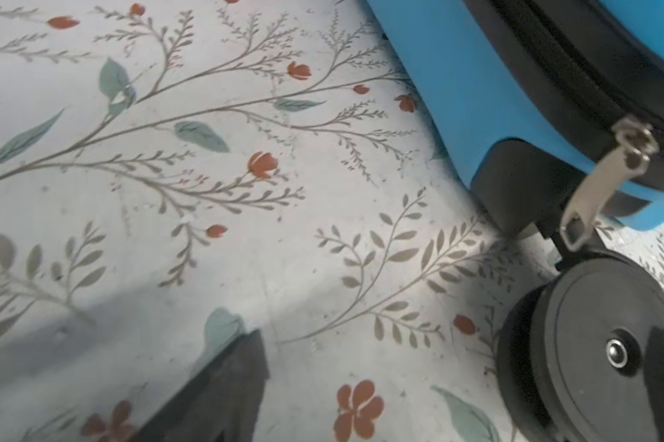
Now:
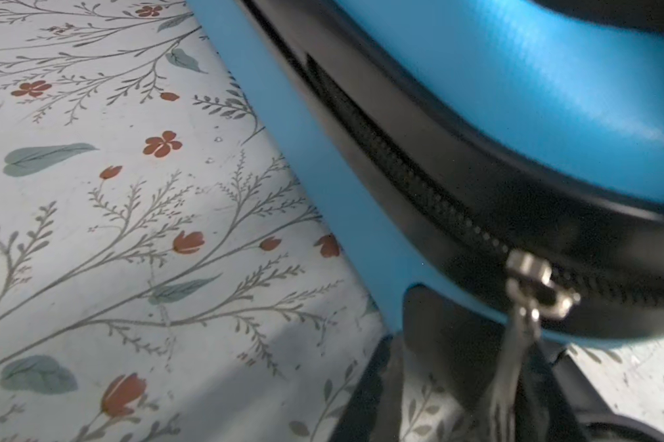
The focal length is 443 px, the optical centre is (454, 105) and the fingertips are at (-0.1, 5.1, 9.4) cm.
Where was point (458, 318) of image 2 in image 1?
[532, 167]
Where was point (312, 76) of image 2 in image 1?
out of view
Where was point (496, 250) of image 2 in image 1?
[615, 112]
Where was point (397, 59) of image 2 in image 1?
out of view
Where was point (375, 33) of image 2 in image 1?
out of view
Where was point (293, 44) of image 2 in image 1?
out of view
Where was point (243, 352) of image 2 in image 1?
[345, 160]
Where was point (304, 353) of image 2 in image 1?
[388, 172]
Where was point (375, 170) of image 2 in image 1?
[522, 51]
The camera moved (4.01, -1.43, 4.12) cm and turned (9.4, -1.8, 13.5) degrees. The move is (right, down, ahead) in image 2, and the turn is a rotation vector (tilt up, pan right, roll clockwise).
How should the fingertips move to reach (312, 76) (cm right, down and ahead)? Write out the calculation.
Same point in image 1: out of view, so can't triangulate
Depth by eye ≈ 11.4 cm
Right of the camera = (x - centre x) * depth / focal length = (312 - 454) * 11.4 / 443 = -3.7 cm
Down from the camera = (y - centre y) * depth / focal length = (76 - 105) * 11.4 / 443 = -0.7 cm
From the fingertips = (right, down, depth) - fingertips = (-3.7, -0.7, 11.4) - (-0.1, 5.1, 9.4) = (-3.6, -5.8, 2.0) cm
Would the fingertips close on that exact spot? no
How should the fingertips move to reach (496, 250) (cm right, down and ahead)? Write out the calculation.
Same point in image 1: (615, 112)
Lens distortion: small
Corrected for the turn = (615, 112) rotated by (-9.4, 1.8, -13.5) degrees = (638, 145)
Shift in x = 638 - 496 = 142 px
Pixels from centre = 638 - 454 = 184 px
Depth = (focal length * move right - pixels from centre * move ahead) / shift = (443 * 4.01 - 184 * 4.12) / 142 = (1776.43 - 758.08) / 142 = 1018.35 / 142 = 7.2 cm
Right of the camera ≈ 0.7 cm
Down from the camera ≈ 2.2 cm
From the fingertips = (right, down, depth) - fingertips = (0.7, 2.2, 7.2) - (-0.1, 5.1, 9.4) = (0.8, -2.9, -2.2) cm
Would the fingertips close on that exact spot? no
